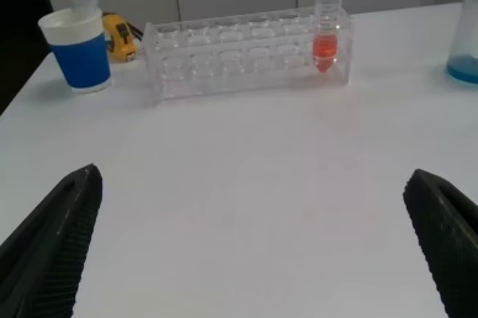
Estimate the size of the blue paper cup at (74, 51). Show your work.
Physical span ≈ 10.8 cm
Endpoints: (68, 8), (81, 91)
Span in the image = √((81 - 68)² + (91 - 8)²) = 84 px
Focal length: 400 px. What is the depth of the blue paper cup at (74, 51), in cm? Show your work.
Distance from the camera = focal length × physical span / span in the image = 400 × 10.8 / 84 = 51.4 cm
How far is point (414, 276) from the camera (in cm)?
26.4
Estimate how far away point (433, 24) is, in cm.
58.6
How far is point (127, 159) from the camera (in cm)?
40.2
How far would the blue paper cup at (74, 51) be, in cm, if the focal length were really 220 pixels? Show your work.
Distance from the camera = focal length × physical span / span in the image = 220 × 10.8 / 84 = 28.3 cm
